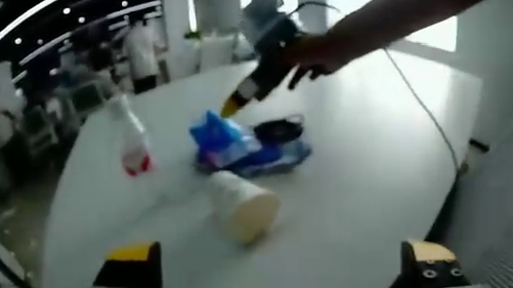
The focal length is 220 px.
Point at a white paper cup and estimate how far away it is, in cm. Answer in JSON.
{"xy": [245, 207], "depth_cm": 22.6}
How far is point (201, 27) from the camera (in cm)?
495.9
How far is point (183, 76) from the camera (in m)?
2.817
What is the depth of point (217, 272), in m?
0.215
